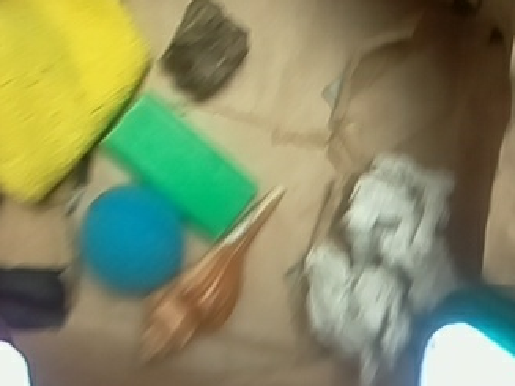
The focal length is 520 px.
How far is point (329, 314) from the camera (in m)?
0.190
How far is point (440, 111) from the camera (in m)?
0.212
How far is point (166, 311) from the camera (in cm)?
19.7
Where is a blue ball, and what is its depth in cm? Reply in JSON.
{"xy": [133, 230], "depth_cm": 19.1}
